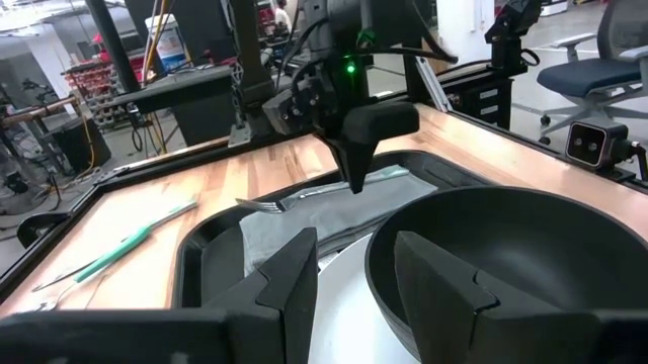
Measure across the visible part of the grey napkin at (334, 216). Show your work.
Actual size ≈ 23.6 cm
Edge pixels: (244, 246), (431, 185)
Size in the image = √((431 − 244)² + (246 − 185)²) = 197 px
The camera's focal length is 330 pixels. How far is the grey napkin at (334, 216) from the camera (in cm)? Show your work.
Depth = focal length × actual size / size in the image = 330 × 23.6 / 197 = 39.5 cm
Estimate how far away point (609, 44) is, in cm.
188.5
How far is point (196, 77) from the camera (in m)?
1.01
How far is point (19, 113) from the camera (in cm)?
331.9
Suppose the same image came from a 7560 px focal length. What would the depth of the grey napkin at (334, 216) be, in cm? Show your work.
Depth = focal length × actual size / size in the image = 7560 × 23.6 / 197 = 905.7 cm
